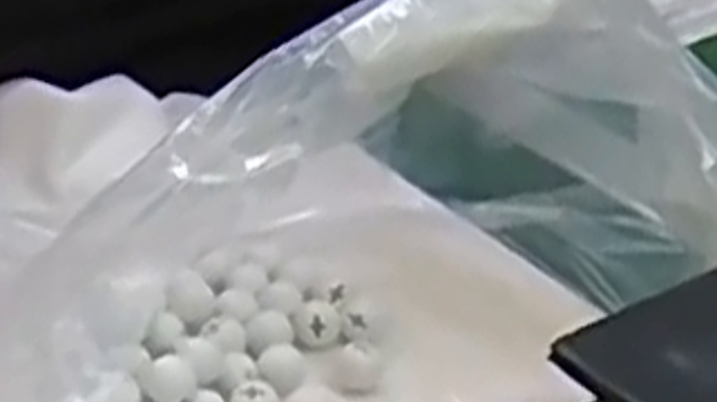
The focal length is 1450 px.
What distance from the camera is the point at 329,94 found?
17.63 inches

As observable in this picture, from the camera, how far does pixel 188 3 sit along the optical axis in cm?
63.6

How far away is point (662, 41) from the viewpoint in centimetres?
46.2

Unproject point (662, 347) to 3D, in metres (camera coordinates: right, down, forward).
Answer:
(0.071, 0.035, 0.350)

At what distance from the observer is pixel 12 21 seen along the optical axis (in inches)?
21.95

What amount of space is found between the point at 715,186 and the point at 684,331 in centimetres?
12.2

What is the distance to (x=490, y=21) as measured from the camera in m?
0.453

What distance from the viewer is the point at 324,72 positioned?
0.442 meters

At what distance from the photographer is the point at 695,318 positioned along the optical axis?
1.182 feet

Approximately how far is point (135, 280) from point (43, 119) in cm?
10.3

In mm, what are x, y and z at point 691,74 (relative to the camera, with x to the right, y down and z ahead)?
(103, -39, 467)

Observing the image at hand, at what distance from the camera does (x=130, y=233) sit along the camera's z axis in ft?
1.399

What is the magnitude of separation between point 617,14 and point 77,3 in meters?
0.227

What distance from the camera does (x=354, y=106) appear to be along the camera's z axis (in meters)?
0.451

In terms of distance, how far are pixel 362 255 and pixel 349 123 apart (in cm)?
10.8

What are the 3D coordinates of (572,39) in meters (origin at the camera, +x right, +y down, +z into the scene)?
(0.068, -0.051, 0.476)

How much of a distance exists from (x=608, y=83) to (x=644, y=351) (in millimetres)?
151
